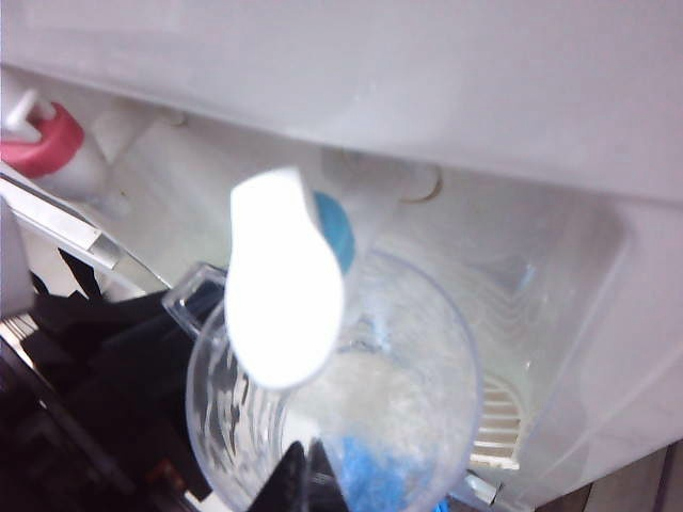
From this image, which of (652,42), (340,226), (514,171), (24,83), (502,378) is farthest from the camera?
(502,378)

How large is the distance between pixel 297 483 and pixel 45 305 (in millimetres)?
114

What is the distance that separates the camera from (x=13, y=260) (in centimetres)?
9.2

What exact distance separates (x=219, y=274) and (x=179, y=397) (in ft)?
0.14

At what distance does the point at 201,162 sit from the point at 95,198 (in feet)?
0.20

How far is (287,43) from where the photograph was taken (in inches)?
2.37

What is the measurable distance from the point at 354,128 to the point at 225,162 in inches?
6.30

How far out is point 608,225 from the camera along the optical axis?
64 millimetres

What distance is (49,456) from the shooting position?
0.12 metres

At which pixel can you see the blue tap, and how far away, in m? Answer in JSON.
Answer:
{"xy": [339, 228], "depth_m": 0.111}

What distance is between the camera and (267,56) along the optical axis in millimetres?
64

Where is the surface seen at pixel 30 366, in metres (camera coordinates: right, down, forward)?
(-0.095, 0.034, 0.147)

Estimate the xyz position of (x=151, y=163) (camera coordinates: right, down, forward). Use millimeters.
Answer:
(-89, -41, 221)

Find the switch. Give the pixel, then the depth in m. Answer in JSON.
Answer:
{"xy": [283, 280], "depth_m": 0.079}

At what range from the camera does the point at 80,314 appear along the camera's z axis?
0.16 metres

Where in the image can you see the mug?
(342,428)

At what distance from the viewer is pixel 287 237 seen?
83 mm

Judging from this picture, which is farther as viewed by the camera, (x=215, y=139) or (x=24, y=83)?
(x=215, y=139)

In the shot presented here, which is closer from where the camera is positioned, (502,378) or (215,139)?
(215,139)

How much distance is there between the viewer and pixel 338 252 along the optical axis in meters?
0.11
